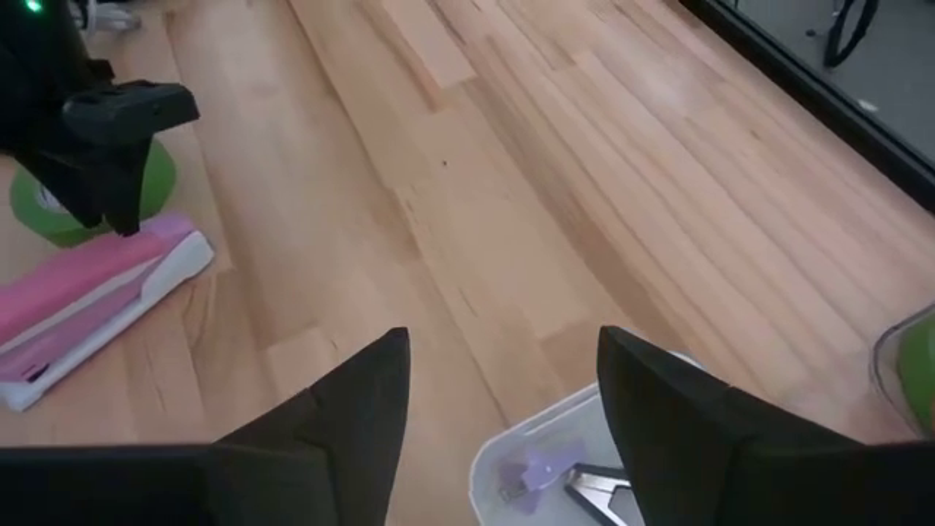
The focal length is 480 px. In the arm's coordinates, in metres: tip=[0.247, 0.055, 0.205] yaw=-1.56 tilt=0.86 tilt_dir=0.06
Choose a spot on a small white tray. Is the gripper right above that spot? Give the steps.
Small white tray: pixel (497, 440)
Spot straight below the gripper: (501, 441)
Offset right in the image ≈ -0.002 m
Offset up in the image ≈ 0.000 m
Image right, in the arm's axes = (cos(yaw), sin(yaw)) = (cos(-1.56), sin(-1.56)) = (0.011, -1.000)
Image up, in the arm's axes = (-sin(yaw), cos(yaw)) = (1.000, 0.011)
Move = offset right × image right + offset up × image up = -0.002 × (0.011, -1.000) + 0.000 × (1.000, 0.011) = (0.000, 0.002) m
Target = tip + move = (0.247, 0.055) + (0.000, 0.002) = (0.247, 0.057) m
Distance to move = √(0.000² + 0.002²) = 0.002 m
Lined up (within 0.02 m)? 0.002 < 0.02, so yes
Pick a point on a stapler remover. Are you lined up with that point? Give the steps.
Stapler remover: pixel (589, 484)
Spot straight below the gripper: (501, 441)
Offset right in the image ≈ 0.053 m
Offset up in the image ≈ -0.015 m
Image right, in the arm's axes = (cos(yaw), sin(yaw)) = (cos(-1.56), sin(-1.56)) = (0.011, -1.000)
Image up, in the arm's axes = (-sin(yaw), cos(yaw)) = (1.000, 0.011)
Move = offset right × image right + offset up × image up = 0.053 × (0.011, -1.000) + (-0.015) × (1.000, 0.011) = (-0.014, -0.053) m
Target = tip + move = (0.247, 0.055) + (-0.014, -0.053) = (0.233, 0.002) m
Distance to move = √((-0.014)² + (-0.053)²) = 0.055 m
Lined up (within 0.02 m)? 0.055 ≥ 0.02, so no
